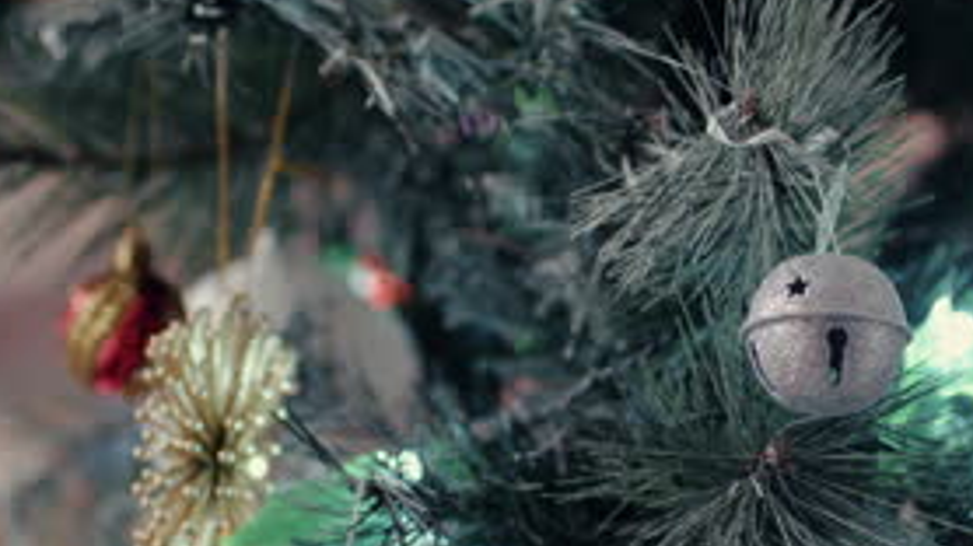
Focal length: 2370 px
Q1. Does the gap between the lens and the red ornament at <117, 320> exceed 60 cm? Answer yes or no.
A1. yes

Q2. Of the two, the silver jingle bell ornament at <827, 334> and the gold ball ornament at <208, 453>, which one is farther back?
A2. the gold ball ornament

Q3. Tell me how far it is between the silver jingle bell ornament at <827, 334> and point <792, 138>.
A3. 6.0 cm

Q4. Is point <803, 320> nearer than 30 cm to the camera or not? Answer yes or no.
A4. no

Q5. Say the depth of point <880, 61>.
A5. 62.4 cm

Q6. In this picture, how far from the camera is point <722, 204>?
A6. 61.1 cm

